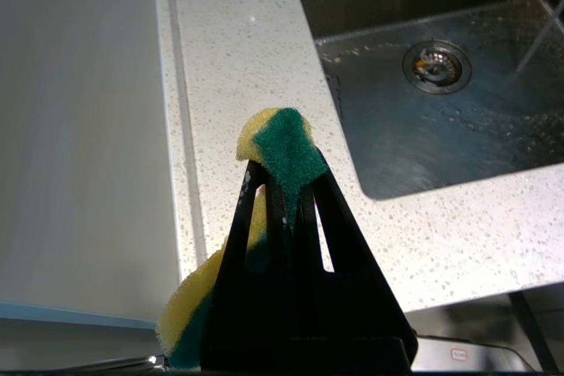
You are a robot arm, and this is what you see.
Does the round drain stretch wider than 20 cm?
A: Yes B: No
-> B
